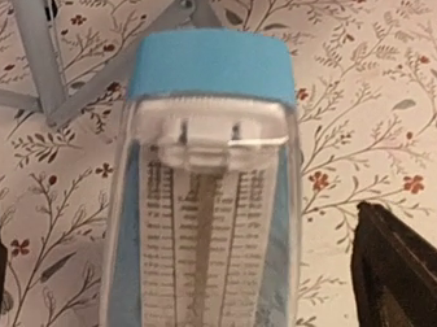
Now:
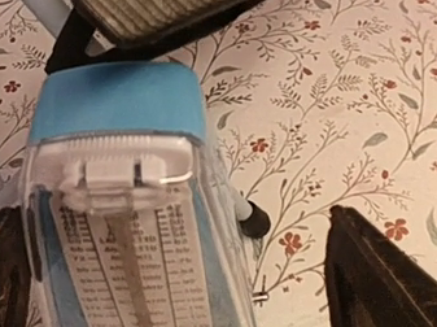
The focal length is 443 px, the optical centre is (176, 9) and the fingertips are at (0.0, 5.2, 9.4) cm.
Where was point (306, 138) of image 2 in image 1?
[343, 93]
